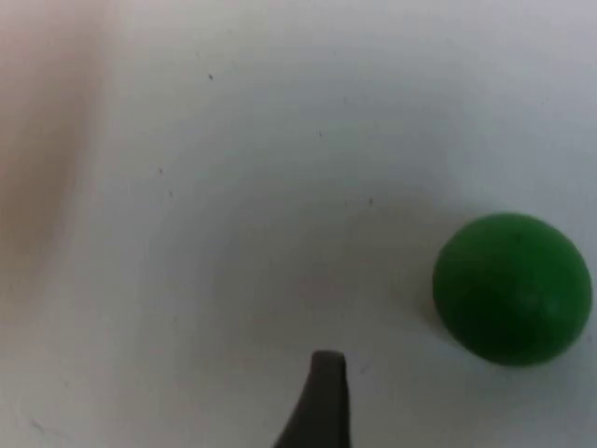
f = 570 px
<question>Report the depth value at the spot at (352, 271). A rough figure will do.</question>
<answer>About 20 centimeters from the camera.</answer>
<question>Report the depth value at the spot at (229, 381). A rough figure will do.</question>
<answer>About 20 centimeters from the camera.</answer>
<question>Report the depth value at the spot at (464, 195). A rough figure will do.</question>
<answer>About 20 centimeters from the camera.</answer>
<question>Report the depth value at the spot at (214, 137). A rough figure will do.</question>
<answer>About 21 centimeters from the camera.</answer>
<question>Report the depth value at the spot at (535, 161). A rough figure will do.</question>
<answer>About 20 centimeters from the camera.</answer>
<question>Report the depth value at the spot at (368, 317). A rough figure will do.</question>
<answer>About 20 centimeters from the camera.</answer>
